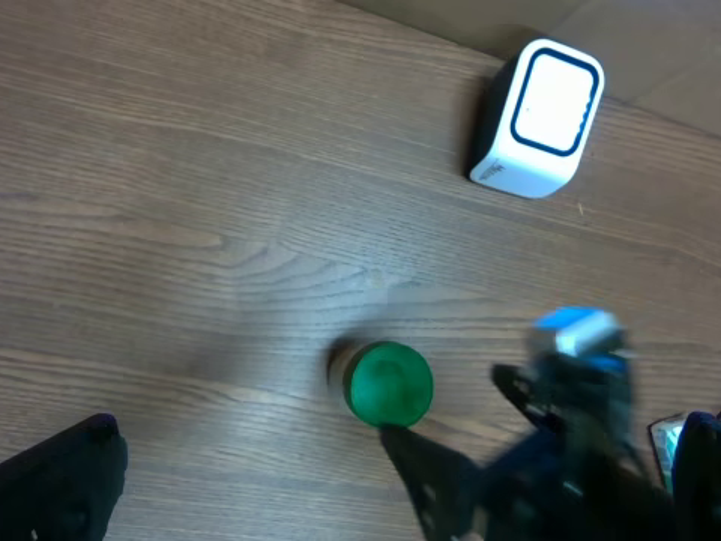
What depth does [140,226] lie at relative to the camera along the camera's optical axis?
41.4cm

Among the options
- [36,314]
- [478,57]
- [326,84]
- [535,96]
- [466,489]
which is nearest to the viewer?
[466,489]

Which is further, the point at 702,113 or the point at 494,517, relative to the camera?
the point at 702,113

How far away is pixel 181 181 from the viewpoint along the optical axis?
426mm

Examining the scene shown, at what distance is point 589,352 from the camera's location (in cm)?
22.2

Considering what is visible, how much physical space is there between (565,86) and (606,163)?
14.7 cm

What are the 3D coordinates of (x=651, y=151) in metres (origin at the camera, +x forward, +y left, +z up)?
(0.564, -0.340, 0.140)

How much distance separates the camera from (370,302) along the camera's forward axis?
0.457 meters

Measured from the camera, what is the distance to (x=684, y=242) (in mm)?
562

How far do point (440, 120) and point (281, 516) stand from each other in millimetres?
401

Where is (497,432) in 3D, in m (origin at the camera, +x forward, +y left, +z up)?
(0.476, -0.135, -0.158)

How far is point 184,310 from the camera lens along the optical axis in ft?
1.363

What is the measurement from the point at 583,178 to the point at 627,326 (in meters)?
0.170

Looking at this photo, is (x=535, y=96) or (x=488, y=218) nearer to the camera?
(x=535, y=96)

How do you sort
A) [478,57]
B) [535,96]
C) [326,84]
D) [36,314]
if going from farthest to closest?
[478,57] > [326,84] > [535,96] > [36,314]

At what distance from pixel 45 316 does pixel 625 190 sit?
58.8 cm

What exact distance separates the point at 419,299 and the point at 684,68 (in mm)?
357

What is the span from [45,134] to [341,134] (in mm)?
252

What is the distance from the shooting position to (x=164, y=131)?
428mm

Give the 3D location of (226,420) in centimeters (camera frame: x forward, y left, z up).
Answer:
(41.4, 11.4, -12.7)

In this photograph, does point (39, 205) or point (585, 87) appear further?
point (585, 87)

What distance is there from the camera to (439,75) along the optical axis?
503mm

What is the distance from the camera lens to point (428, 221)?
0.482 metres
